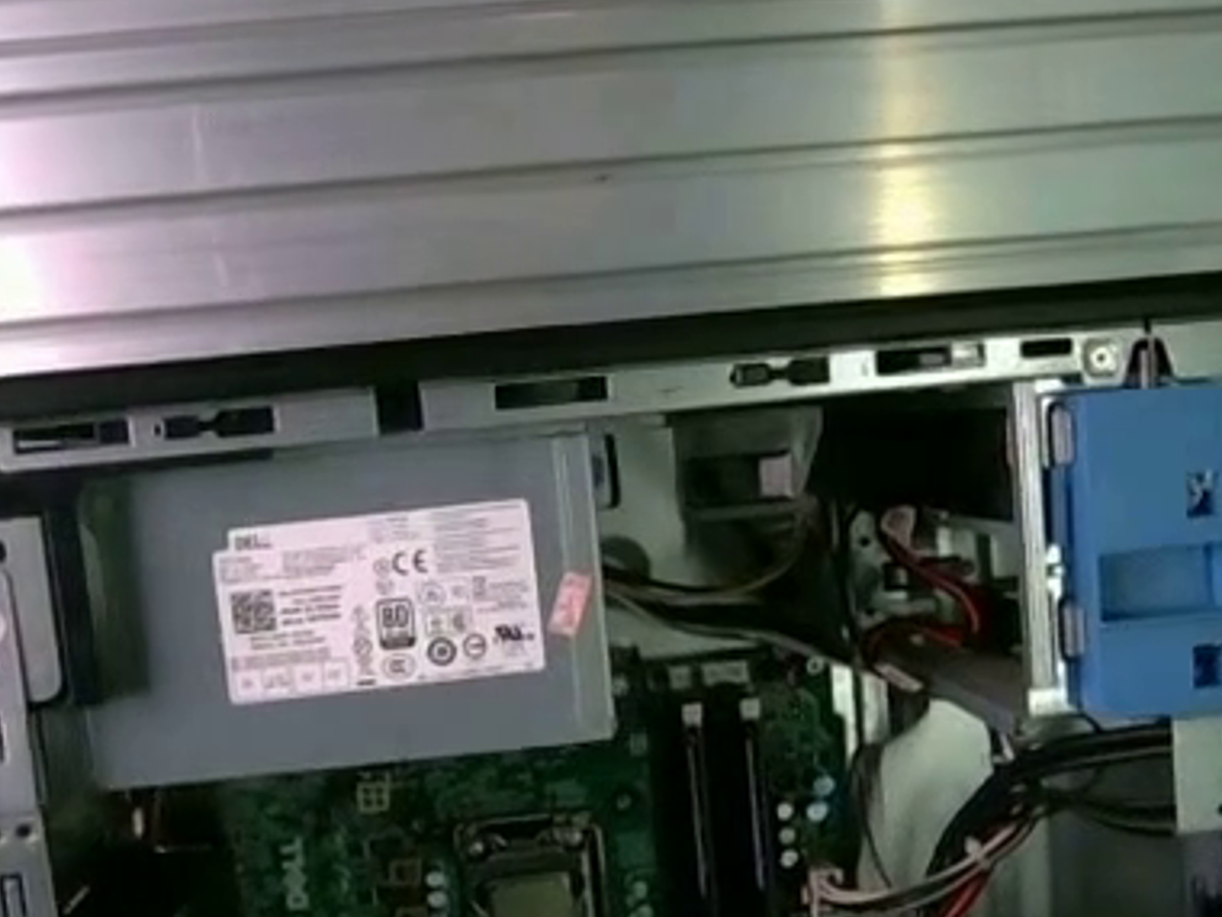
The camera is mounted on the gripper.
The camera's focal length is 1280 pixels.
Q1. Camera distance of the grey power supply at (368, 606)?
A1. It's roughly 31.2 centimeters from the lens.

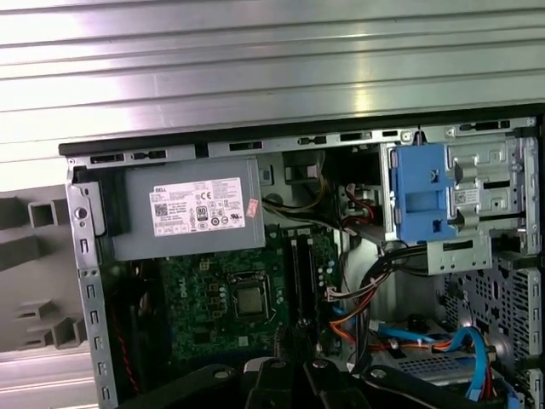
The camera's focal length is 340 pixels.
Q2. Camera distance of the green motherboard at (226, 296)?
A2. It's roughly 43.9 centimeters from the lens.

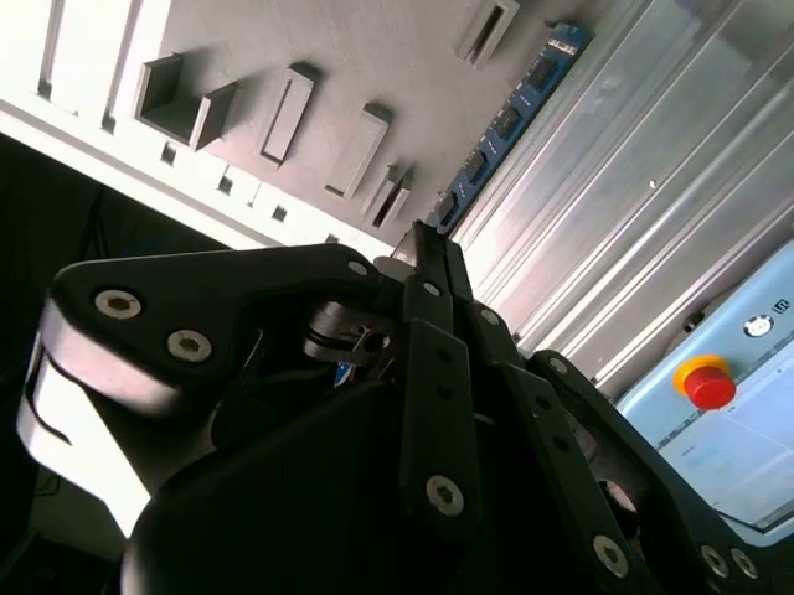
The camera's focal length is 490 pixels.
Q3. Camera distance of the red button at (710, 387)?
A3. It's roughly 32.0 centimeters from the lens.

